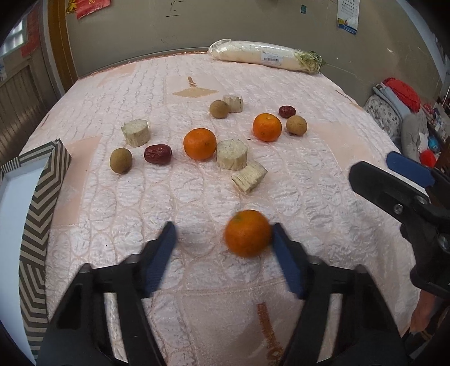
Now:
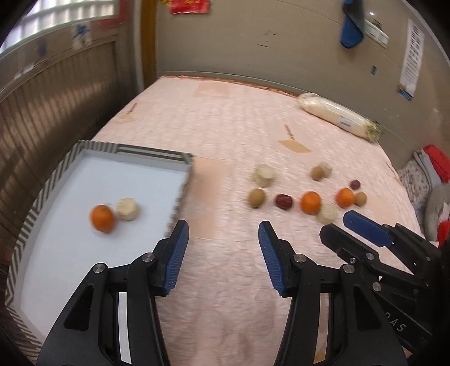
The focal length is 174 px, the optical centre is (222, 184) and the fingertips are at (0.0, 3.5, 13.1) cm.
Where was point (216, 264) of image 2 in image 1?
[78, 254]
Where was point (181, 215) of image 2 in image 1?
[55, 205]
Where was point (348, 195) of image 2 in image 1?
[266, 121]
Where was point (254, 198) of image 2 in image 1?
[114, 161]
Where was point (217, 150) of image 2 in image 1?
[99, 127]
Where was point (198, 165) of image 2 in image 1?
[76, 149]
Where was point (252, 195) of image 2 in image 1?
[111, 159]
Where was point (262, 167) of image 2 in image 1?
[132, 123]
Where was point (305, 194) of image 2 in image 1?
[186, 135]
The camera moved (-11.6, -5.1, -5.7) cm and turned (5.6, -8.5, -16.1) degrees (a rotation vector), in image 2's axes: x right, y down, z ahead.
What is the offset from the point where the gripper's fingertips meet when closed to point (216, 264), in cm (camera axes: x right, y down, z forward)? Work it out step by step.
Same point in image 1: (78, 254)
Lens distortion: too large to triangulate
Depth by eye ≈ 17.4 cm
Right of the camera ≈ -0.7 cm
Down from the camera ≈ 8.7 cm
From the fingertips = (right, down, depth) - fingertips = (-0.7, 8.7, 17.4) - (0.0, 3.5, 13.1) = (-0.7, 5.2, 4.3) cm
Between the fingers? no
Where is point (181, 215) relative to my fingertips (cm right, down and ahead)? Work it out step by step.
Same point in image 1: (55, 205)
Lens distortion: too large to triangulate
Depth by eye ≈ 20.7 cm
Right of the camera ≈ -5.0 cm
Down from the camera ≈ 3.9 cm
From the fingertips = (right, down, depth) - fingertips = (-5.0, 3.9, 20.7) - (0.0, 3.5, 13.1) = (-5.0, 0.4, 7.6) cm
Between the fingers? no
